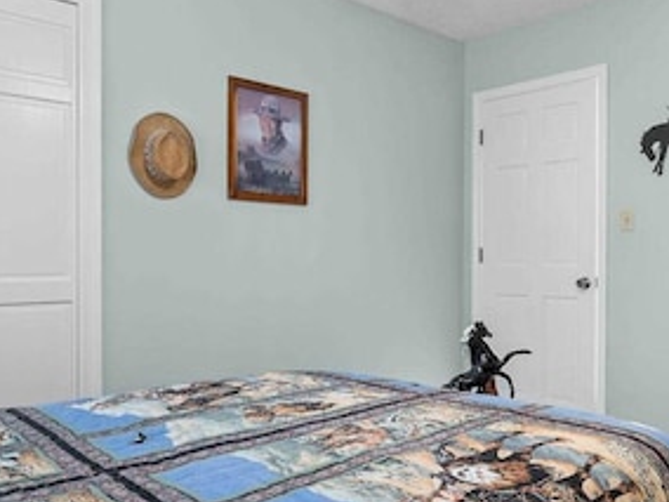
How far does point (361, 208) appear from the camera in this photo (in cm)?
417

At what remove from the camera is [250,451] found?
4.83ft

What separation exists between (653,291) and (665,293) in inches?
2.6

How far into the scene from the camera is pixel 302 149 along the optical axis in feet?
12.7

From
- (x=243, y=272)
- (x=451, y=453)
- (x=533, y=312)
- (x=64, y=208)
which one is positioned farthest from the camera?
(x=533, y=312)

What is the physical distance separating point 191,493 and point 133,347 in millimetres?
2112

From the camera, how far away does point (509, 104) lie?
448 cm

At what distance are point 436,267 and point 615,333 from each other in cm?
123

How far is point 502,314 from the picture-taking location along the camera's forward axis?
14.9 ft

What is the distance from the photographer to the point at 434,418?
174 cm

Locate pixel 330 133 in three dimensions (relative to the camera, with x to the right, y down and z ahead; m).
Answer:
(-0.01, -0.68, 4.01)

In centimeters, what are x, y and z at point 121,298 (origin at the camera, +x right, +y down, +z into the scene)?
(-97, 22, 321)

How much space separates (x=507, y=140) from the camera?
14.8 feet

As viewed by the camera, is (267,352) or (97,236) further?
(267,352)

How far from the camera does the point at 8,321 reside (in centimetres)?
290

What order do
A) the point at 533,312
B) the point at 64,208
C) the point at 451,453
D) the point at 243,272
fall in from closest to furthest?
the point at 451,453 → the point at 64,208 → the point at 243,272 → the point at 533,312

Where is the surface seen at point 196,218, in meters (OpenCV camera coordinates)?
(-0.68, -0.16, 3.46)

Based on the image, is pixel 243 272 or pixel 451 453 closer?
pixel 451 453

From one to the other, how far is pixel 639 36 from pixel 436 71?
1294 millimetres

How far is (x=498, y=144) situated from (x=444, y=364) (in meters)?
1.53

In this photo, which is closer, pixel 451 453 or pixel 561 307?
pixel 451 453

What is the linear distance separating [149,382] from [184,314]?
0.36 m

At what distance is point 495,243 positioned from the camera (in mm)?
4578
